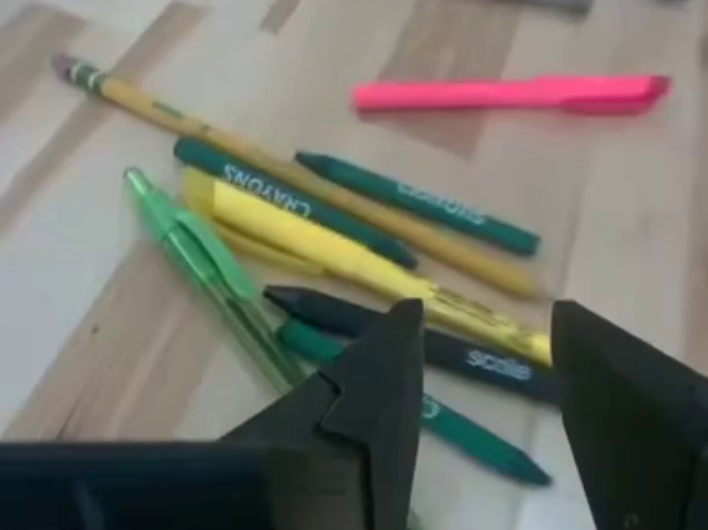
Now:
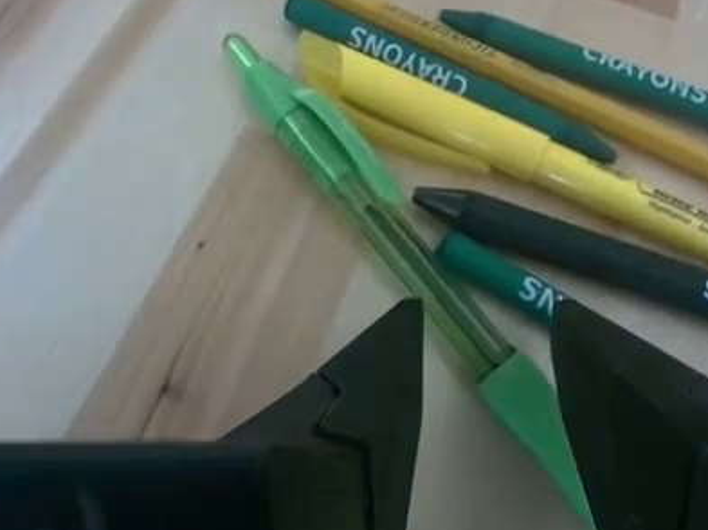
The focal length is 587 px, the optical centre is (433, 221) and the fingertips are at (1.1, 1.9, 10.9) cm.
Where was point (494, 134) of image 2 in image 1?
[327, 245]
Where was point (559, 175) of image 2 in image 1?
[372, 276]
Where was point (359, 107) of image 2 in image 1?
[226, 225]
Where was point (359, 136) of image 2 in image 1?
[224, 247]
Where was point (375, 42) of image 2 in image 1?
[242, 176]
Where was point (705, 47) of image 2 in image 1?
[491, 182]
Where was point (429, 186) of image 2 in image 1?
[275, 284]
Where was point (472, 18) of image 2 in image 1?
[318, 160]
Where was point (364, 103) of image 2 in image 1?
[230, 222]
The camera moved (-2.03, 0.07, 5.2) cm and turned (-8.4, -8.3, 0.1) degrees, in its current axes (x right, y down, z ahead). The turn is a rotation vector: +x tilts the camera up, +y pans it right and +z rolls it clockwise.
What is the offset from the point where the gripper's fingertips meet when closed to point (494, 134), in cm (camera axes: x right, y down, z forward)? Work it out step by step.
Match in image 1: (327, 245)
Lens distortion: small
Corrected for the turn = (327, 245) rotated by (8.4, 8.3, -0.1) degrees = (413, 159)
Disparity in x = 413 - 494 = -81 px
Pixels from centre = 413 - 433 = -20 px
Depth = (focal length * move right - pixels from centre * move ahead) / disparity = (587 * (-2.03) - (-20) * 5.2) / (-81) = (-1191.61 - (-104)) / (-81) = -1087.61 / (-81) = 13.4 cm
Right of the camera = (x - centre x) * depth / focal length = (494 - 433) * 13.4 / 587 = 1.4 cm
Down from the camera = (y - centre y) * depth / focal length = (134 - 221) * 13.4 / 587 = -2.0 cm
Offset = (right, down, depth) - fingertips = (1.4, -2.0, 13.4) - (1.1, 1.9, 10.9) = (0.3, -3.9, 2.5) cm
If I closed now, would that point be between the fingertips? no
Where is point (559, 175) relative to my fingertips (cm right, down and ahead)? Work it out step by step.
Match in image 1: (372, 276)
Lens distortion: small
Corrected for the turn = (372, 276) rotated by (8.4, 8.3, -0.1) degrees = (457, 190)
Disparity in x = 457 - 559 = -102 px
Pixels from centre = 457 - 433 = 24 px
Depth = (focal length * move right - pixels from centre * move ahead) / disparity = (587 * (-2.03) - 24 * 5.2) / (-102) = (-1191.61 - 124.8) / (-102) = -1316.41 / (-102) = 12.9 cm
Right of the camera = (x - centre x) * depth / focal length = (559 - 433) * 12.9 / 587 = 2.8 cm
Down from the camera = (y - centre y) * depth / focal length = (175 - 221) * 12.9 / 587 = -1.0 cm
Offset = (right, down, depth) - fingertips = (2.8, -1.0, 12.9) - (1.1, 1.9, 10.9) = (1.7, -2.9, 2.0) cm
If I closed now, would that point be between the fingertips? no
